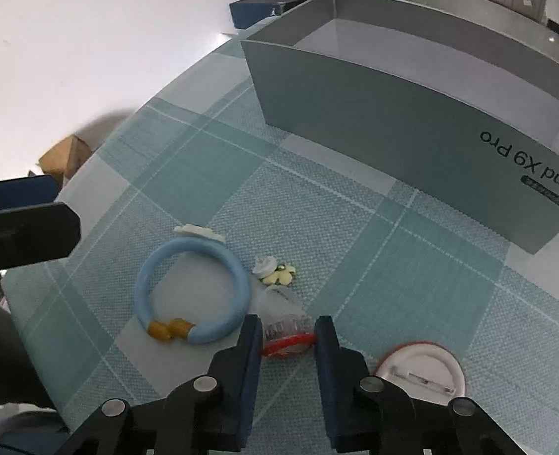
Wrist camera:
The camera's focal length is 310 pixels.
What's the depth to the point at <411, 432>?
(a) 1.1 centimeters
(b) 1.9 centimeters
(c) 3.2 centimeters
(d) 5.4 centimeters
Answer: d
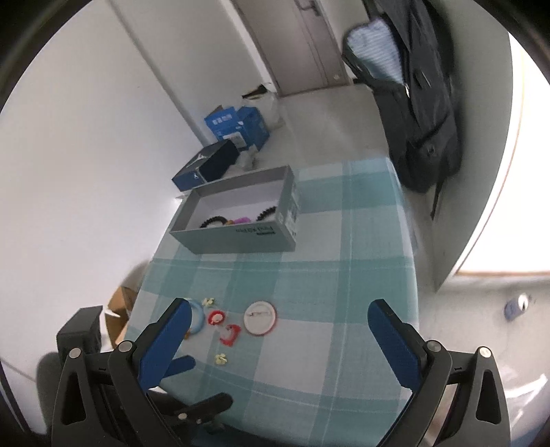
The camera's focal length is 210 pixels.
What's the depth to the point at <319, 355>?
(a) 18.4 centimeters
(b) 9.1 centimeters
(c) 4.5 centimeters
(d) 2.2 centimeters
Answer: a
